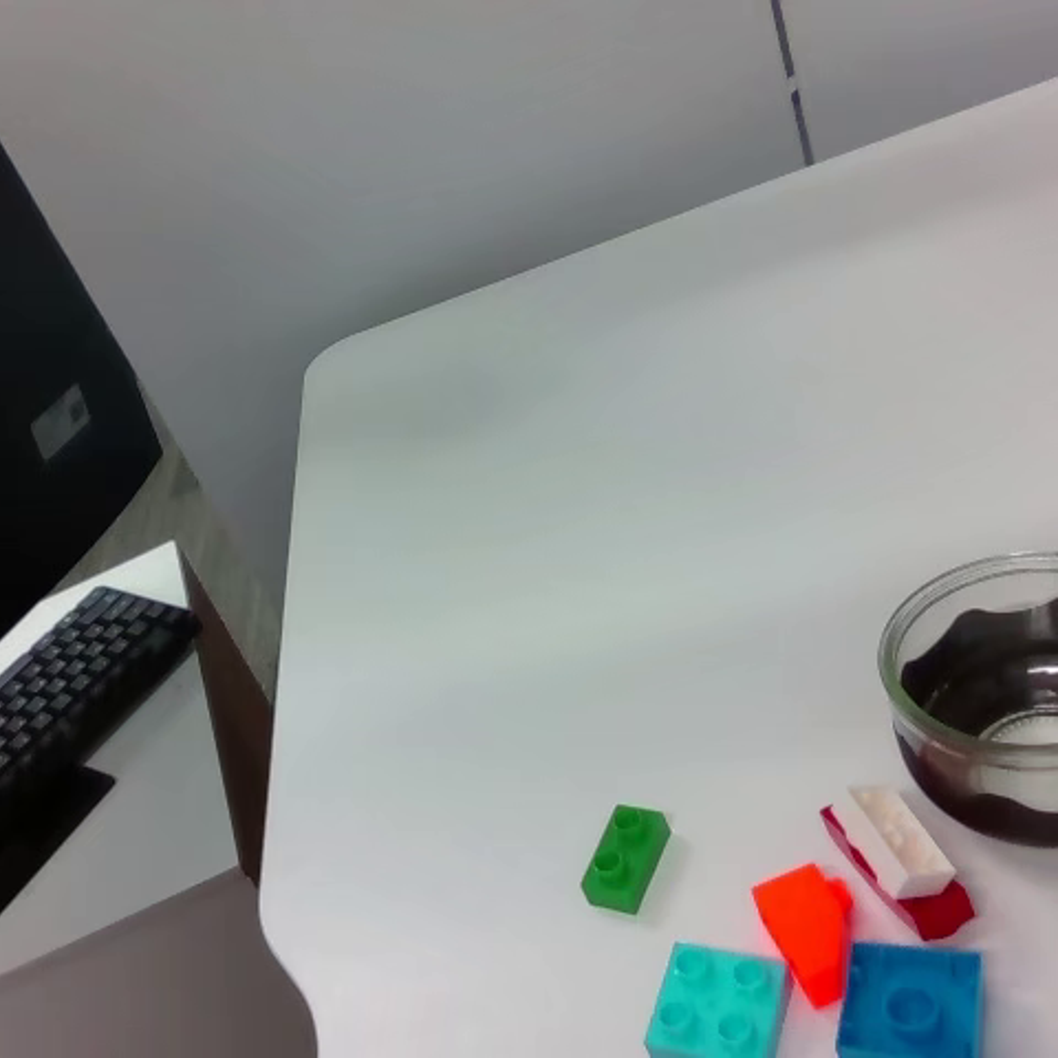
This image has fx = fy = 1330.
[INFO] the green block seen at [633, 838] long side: 33 mm.
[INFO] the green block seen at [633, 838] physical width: 18 mm.
